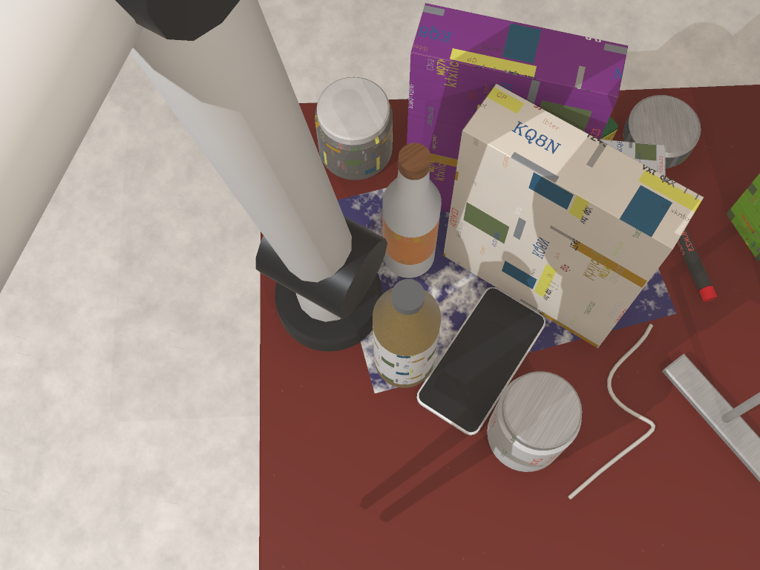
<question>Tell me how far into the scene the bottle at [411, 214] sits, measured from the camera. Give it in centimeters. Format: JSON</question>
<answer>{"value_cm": 89.7}</answer>
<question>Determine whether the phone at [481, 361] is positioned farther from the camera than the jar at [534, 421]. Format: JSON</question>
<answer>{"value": true}</answer>
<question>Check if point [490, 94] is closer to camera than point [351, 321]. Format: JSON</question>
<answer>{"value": true}</answer>
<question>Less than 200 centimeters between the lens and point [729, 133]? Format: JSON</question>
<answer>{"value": true}</answer>
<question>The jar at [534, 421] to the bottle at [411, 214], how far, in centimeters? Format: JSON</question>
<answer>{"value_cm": 23.3}</answer>
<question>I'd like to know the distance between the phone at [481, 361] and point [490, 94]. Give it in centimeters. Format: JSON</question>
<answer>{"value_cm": 32.1}</answer>
